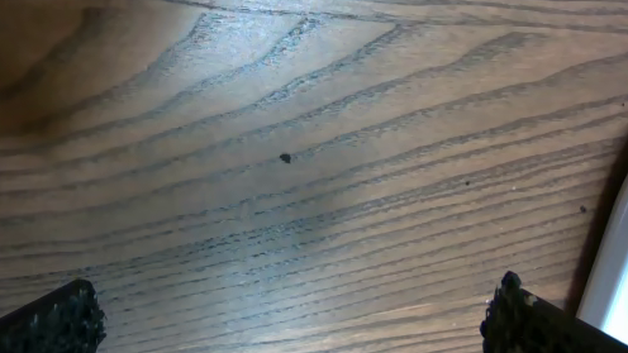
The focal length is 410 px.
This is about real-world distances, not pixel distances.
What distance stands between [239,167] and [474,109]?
0.304 ft

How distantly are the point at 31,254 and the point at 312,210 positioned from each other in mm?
93

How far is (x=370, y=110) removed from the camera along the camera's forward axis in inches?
5.75

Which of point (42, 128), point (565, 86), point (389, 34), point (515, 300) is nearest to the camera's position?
point (515, 300)

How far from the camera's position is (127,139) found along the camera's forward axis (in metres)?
0.12

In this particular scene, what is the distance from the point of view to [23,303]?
131mm

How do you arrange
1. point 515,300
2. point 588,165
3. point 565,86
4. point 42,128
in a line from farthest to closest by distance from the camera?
point 588,165 → point 565,86 → point 42,128 → point 515,300

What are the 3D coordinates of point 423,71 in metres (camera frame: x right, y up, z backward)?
(0.039, 0.038, -0.147)

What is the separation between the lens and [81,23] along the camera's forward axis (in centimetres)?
10.9

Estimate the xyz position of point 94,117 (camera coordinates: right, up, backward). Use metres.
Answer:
(-0.065, 0.017, -0.118)

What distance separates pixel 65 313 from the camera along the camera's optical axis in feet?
0.27

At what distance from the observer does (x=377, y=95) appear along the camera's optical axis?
0.14 metres

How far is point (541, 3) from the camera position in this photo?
153mm

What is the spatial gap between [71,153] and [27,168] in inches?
0.51

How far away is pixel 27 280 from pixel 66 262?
1.3cm

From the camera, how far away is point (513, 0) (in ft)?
0.49

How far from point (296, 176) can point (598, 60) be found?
0.14 m

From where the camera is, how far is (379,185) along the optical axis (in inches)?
6.23

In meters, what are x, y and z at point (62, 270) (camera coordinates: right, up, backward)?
(-0.081, -0.030, -0.131)

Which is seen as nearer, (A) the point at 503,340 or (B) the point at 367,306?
(A) the point at 503,340

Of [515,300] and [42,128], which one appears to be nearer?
[515,300]

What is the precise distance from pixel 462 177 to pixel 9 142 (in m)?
0.16
